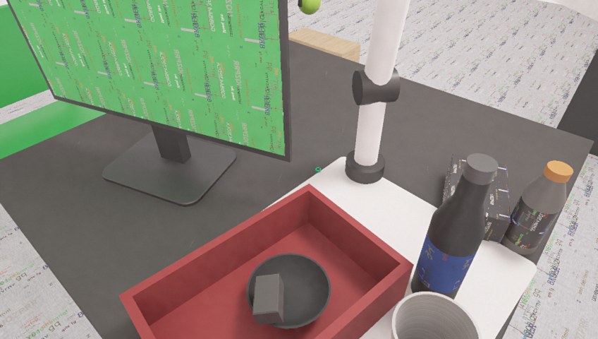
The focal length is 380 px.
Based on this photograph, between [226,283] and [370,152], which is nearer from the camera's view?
[226,283]

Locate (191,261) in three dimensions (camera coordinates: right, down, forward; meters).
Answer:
(-0.138, 0.118, 0.482)

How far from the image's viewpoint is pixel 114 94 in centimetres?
67.3

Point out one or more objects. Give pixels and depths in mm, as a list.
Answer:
- bowl (297, 287): 526 mm
- bottle (455, 231): 416 mm
- monitor (171, 81): 596 mm
- block (268, 299): 451 mm

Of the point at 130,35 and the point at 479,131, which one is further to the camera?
the point at 479,131

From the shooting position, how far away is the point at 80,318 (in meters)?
1.327

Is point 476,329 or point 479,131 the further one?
point 479,131

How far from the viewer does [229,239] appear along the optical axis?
1.673 feet

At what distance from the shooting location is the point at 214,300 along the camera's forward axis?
20.37 inches

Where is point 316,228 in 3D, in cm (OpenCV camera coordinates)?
(2.9, 9.6, 61.0)

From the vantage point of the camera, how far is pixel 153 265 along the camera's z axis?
0.567 metres

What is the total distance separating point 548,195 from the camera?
1.650 ft

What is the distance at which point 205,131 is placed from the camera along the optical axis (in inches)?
24.99

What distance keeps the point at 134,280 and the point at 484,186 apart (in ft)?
1.578

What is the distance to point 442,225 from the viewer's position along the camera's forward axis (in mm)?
426

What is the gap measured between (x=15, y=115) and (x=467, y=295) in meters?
2.782

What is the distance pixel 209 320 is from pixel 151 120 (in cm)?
36.9

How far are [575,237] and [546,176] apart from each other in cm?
138.7
